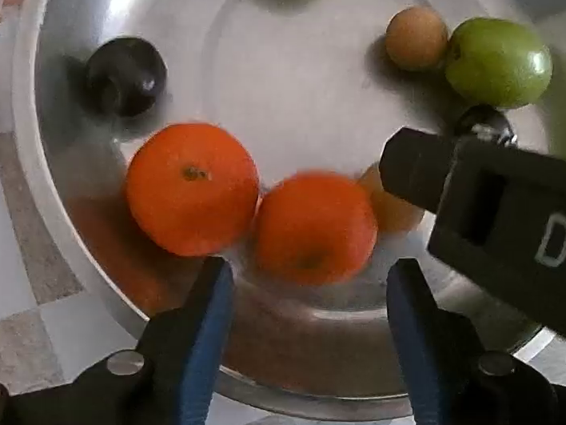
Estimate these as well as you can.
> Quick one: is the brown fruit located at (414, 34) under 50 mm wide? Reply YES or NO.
YES
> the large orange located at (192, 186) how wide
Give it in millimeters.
39 mm
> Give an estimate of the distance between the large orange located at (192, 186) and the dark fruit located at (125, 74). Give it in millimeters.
44 mm
